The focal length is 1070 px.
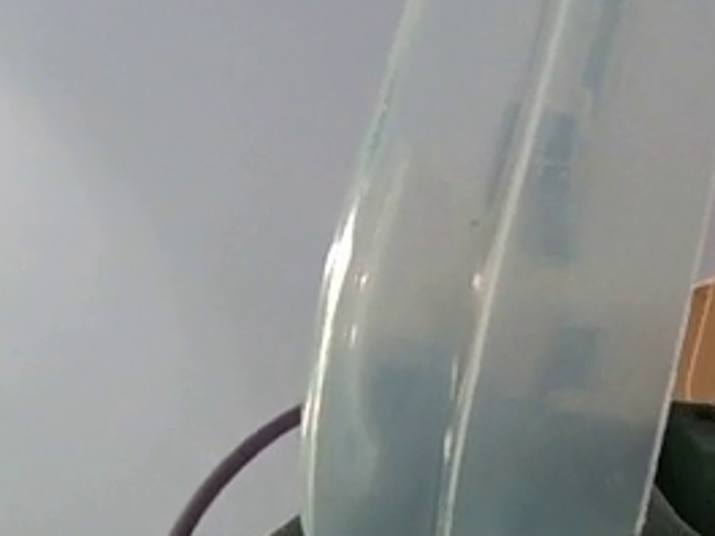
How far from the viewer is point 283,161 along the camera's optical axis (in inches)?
33.04

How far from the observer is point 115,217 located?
84.7cm

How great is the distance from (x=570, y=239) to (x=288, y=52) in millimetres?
780

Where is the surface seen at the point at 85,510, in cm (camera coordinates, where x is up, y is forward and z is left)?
(-18.1, 83.1, 19.9)

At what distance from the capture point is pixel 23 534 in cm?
83.4

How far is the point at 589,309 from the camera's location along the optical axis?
0.086 meters

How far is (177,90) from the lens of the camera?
85.1 cm

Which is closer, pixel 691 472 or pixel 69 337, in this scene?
pixel 691 472

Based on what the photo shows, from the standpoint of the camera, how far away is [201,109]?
0.848m

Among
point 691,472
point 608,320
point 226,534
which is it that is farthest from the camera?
point 226,534

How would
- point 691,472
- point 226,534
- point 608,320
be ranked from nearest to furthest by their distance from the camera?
point 608,320 → point 691,472 → point 226,534

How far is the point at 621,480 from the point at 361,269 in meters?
0.028

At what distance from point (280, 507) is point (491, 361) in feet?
2.485

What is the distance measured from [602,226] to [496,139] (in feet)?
0.038

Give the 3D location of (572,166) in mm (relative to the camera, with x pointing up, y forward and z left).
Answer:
(8, 87, -18)

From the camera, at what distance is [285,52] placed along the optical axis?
2.776 feet

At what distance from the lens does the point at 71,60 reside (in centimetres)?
86.1

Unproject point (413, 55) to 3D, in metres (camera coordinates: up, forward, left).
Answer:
(0.018, 0.094, -0.005)

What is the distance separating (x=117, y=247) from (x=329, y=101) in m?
0.193

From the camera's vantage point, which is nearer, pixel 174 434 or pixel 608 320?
pixel 608 320

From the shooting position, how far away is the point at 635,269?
0.086 m

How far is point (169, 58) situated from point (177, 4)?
0.042 m

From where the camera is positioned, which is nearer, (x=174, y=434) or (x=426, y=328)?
(x=426, y=328)
